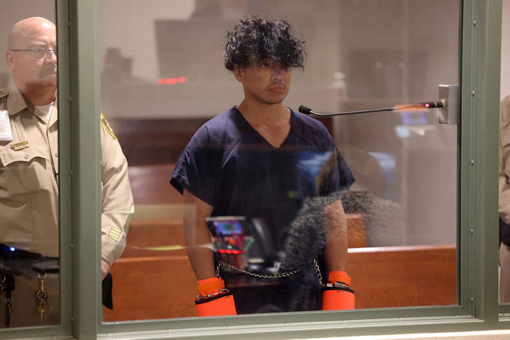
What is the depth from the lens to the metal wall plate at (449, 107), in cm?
435.9
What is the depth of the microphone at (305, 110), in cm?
426.2
